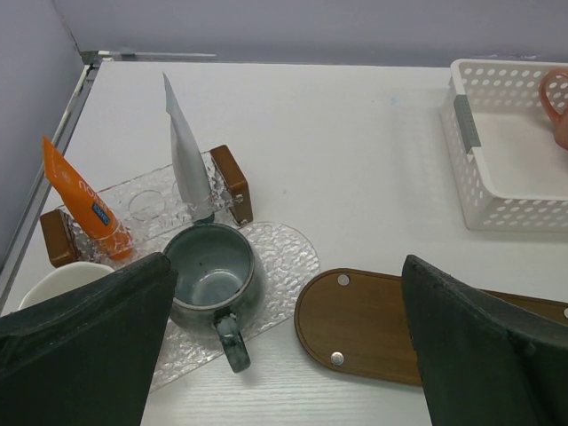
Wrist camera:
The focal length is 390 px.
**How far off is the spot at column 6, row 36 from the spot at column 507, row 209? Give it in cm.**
60.7 cm.

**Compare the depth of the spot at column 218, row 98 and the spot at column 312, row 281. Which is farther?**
The spot at column 218, row 98.

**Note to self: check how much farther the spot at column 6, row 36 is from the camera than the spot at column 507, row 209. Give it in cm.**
8.6 cm.

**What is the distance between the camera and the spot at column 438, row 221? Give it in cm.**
44.6 cm.

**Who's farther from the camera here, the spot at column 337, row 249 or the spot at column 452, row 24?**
The spot at column 452, row 24.

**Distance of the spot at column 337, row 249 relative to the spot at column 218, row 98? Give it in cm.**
28.5 cm.

